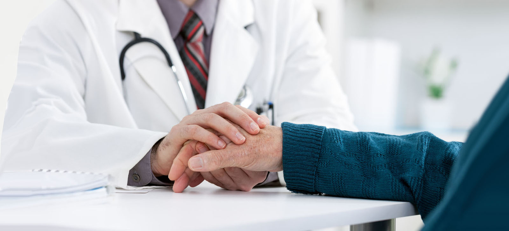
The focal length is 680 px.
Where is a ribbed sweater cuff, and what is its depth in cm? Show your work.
Pixel: (301, 155)
Opposite edges: (300, 193), (302, 124)
Apparent span = sqrt((302 - 300)**2 + (193 - 124)**2) = 69 px
Actual span ~ 9.1 cm
Distance from the camera = focal length * actual span / apparent span = 680 * 9.1 / 69 = 89.7 cm
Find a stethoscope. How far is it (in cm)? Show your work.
Pixel: (240, 99)
Opposite edges: (123, 49), (273, 113)
Apparent span = sqrt((273 - 123)**2 + (113 - 49)**2) = 163 px
Actual span ~ 29.8 cm
Distance from the camera = focal length * actual span / apparent span = 680 * 29.8 / 163 = 124.3 cm
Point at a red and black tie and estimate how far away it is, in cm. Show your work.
Pixel: (195, 56)
Opposite edges: (190, 10), (201, 108)
Apparent span = sqrt((201 - 190)**2 + (108 - 10)**2) = 99 px
Actual span ~ 18.3 cm
Distance from the camera = focal length * actual span / apparent span = 680 * 18.3 / 99 = 125.7 cm
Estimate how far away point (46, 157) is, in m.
1.000
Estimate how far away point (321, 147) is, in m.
0.896
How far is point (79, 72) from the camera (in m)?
1.180
